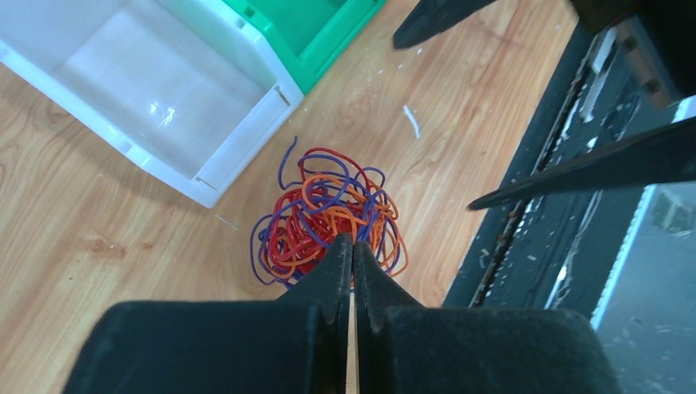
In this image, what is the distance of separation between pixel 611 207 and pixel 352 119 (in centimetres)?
29.5

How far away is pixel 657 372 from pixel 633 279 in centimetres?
10.2

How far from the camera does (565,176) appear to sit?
125 millimetres

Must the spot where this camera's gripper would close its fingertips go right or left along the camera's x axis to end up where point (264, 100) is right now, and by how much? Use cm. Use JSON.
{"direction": "left", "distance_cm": 6.9}

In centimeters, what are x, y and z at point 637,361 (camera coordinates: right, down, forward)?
(30.1, 17.1, 37.2)

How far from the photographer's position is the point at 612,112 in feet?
1.275

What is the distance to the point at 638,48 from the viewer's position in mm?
143

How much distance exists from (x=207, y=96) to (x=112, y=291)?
180 millimetres

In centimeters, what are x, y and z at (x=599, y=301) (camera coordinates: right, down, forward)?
(25.8, 10.6, 36.8)

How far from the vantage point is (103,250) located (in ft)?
0.939

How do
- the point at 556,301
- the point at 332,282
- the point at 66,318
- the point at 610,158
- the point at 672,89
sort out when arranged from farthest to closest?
the point at 556,301, the point at 66,318, the point at 672,89, the point at 610,158, the point at 332,282

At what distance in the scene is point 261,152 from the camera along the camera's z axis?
1.034 feet

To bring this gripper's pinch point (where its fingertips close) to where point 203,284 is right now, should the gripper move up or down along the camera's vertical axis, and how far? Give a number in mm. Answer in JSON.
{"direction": "down", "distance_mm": 53}

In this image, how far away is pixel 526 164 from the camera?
0.371 meters

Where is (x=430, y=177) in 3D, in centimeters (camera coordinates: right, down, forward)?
(7.4, -2.2, 34.4)

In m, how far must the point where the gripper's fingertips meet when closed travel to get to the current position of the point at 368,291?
0.061

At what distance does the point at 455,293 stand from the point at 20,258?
0.371 m

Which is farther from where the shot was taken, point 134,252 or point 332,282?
point 134,252

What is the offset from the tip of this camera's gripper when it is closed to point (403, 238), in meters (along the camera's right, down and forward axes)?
(0.047, 0.017, 0.186)

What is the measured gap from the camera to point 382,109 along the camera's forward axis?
339mm

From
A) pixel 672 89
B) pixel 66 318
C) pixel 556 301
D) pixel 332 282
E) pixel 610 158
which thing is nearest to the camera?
pixel 332 282

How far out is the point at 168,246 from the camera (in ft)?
0.971

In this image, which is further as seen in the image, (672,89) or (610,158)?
(672,89)

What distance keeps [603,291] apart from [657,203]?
0.121m

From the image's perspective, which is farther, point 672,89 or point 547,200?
point 547,200

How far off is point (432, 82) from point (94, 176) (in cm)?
31.2

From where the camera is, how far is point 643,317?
1.237 feet
